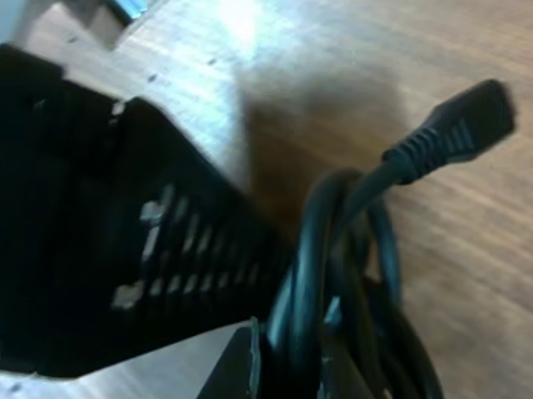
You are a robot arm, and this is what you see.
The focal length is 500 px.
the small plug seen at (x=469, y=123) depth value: 119 millimetres
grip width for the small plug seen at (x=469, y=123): 15 millimetres
